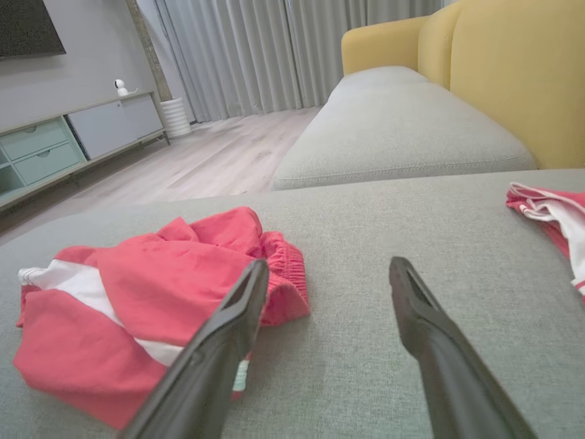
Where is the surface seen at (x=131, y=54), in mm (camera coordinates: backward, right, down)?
(-3057, -1502, -1541)

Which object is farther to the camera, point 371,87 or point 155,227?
point 371,87

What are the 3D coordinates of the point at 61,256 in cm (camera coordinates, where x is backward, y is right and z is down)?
(-31.4, -22.7, 3.7)

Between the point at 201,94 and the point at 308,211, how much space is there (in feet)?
13.097

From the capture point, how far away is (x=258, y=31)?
3.419m

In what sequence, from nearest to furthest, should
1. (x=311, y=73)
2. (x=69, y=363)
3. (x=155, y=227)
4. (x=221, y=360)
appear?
(x=221, y=360)
(x=69, y=363)
(x=155, y=227)
(x=311, y=73)

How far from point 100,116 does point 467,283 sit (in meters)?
2.734

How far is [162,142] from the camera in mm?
3327

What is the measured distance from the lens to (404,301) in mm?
84

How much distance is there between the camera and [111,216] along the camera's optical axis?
1.729 ft

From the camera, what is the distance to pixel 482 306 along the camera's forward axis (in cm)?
19.4

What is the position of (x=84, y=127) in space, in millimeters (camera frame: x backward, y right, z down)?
(-2229, -1419, -628)

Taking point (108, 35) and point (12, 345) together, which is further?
point (108, 35)

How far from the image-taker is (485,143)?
1.871 ft

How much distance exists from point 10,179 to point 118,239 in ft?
6.524

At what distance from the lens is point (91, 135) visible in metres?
2.268

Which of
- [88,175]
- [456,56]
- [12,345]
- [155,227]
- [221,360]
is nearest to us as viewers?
[221,360]

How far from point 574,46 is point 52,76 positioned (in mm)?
2961

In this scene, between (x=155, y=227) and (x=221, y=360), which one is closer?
(x=221, y=360)

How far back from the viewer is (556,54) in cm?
50.0

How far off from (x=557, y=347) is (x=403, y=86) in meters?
1.326

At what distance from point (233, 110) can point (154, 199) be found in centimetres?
246.3

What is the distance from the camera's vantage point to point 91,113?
2.280 metres
